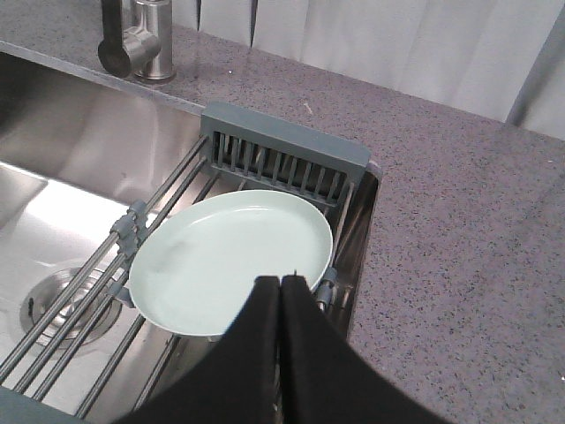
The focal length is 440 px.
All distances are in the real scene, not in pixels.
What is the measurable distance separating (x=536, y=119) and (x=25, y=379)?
0.620 meters

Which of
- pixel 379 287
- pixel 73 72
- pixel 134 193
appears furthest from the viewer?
pixel 134 193

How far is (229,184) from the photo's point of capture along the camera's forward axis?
53.5 cm

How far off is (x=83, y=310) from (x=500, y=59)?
53.1 cm

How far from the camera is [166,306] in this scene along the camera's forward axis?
0.374 meters

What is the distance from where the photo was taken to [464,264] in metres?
0.388

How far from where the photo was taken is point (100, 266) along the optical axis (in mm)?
376

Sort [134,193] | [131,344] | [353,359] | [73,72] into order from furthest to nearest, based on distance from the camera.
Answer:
[134,193] > [73,72] > [131,344] > [353,359]

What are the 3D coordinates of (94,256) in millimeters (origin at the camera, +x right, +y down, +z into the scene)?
(-147, 47, 346)

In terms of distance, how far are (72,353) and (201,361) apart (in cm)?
33.6

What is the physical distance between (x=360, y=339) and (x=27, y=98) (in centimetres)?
51.7

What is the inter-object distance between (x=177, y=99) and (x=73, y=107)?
15.2cm

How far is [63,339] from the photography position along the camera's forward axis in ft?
1.087

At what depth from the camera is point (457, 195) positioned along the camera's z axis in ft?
1.504

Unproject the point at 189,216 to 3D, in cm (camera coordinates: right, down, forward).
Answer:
(-9.5, 2.0, 45.4)

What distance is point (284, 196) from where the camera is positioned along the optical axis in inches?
17.61

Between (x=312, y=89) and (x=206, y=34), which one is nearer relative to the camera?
(x=312, y=89)

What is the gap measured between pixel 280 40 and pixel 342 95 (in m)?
0.125

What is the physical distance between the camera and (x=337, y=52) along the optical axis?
602 mm

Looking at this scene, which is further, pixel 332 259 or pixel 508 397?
pixel 332 259

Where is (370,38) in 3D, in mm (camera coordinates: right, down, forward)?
(117, -208, 572)

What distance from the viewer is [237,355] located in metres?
0.077

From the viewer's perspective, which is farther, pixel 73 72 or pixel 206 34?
pixel 206 34
